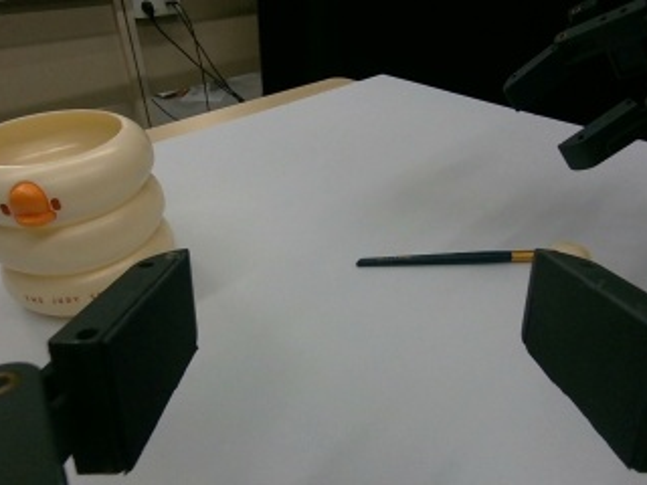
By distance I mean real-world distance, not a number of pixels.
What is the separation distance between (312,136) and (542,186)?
0.799 feet

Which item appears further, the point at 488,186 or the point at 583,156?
the point at 488,186

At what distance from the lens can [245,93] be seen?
72.35 inches

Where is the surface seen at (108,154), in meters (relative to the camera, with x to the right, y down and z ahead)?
(-0.112, -0.046, 0.229)

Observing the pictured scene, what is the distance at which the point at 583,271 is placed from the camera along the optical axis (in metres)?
0.09

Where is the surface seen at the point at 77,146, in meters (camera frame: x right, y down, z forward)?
(-0.160, -0.063, 0.286)

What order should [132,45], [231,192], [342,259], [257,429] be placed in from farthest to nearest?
[132,45]
[231,192]
[342,259]
[257,429]

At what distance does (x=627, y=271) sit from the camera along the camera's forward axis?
0.30m

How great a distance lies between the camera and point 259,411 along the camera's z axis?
0.694ft

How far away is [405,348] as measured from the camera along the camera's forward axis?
24.5cm

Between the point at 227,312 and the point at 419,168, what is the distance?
0.25 meters

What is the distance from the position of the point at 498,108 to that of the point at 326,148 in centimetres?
26.6

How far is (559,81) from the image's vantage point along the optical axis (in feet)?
0.97

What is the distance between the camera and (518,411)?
213 mm

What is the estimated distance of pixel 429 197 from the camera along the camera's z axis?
1.260 ft

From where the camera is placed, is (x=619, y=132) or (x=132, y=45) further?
(x=132, y=45)

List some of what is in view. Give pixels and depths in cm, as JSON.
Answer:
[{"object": "cream duck-faced ringed cup", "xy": [59, 209], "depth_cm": 21.4}]

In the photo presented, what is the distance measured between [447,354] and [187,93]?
6.231 feet
